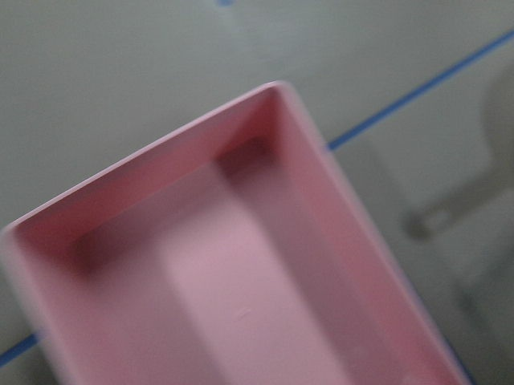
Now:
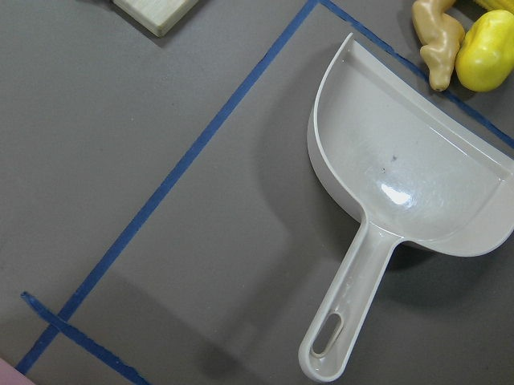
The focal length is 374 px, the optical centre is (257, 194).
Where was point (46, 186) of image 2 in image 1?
[326, 61]
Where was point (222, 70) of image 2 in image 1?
[466, 25]
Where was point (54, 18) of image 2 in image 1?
out of view
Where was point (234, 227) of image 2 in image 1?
[447, 138]
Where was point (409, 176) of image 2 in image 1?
out of view
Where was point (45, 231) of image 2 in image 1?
[318, 91]
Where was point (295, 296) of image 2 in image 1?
[478, 204]
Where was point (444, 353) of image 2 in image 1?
out of view
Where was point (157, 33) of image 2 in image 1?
out of view
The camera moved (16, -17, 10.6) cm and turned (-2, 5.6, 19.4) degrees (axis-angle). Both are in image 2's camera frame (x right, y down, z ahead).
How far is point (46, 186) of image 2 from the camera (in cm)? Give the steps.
Same point in image 1: (326, 61)
Lens distortion: small
Corrected for the turn = (326, 61) rotated by (2, -5.6, -19.4) degrees = (240, 38)
Parallax in x = 240 − 46 = 194 px
Pixels from centre = 240 − 257 = -17 px
Depth = (focal length × move right − pixels from centre × move ahead) ÷ parallax = (374 × 16 − (-17) × 10.6) ÷ 194 = (5984 − (-180.2)) ÷ 194 = 6164.2 ÷ 194 = 31.8 cm
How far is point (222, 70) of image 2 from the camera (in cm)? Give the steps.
Same point in image 1: (466, 25)
Lens distortion: small
Corrected for the turn = (466, 25) rotated by (2, -5.6, -19.4) degrees = (357, -37)
Parallax in x = 357 − 222 = 135 px
Pixels from centre = 357 − 257 = 100 px
Depth = (focal length × move right − pixels from centre × move ahead) ÷ parallax = (374 × 16 − 100 × 10.6) ÷ 135 = (5984 − 1060) ÷ 135 = 4924 ÷ 135 = 36.5 cm
